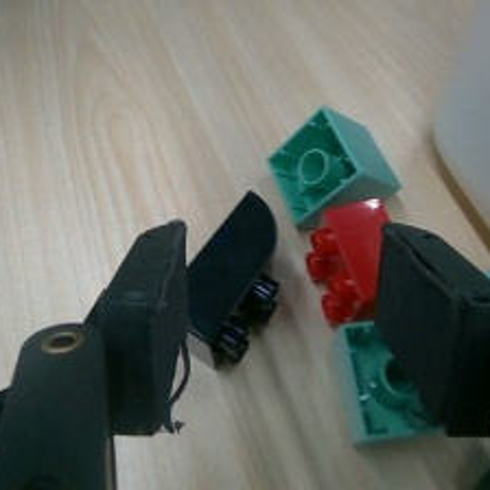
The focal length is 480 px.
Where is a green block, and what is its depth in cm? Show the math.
Pixel: (331, 169)
Edges: (278, 187), (373, 143)
Size in the image = sqrt((373 - 278)^2 + (187 - 143)^2) = 105 px
Real size: about 3.9 cm
Distance from the camera = focal length * real size / size in the image = 480 * 3.9 / 105 = 17.8 cm
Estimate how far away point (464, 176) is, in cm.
17.1
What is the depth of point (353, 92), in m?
0.213
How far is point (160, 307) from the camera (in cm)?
7.4
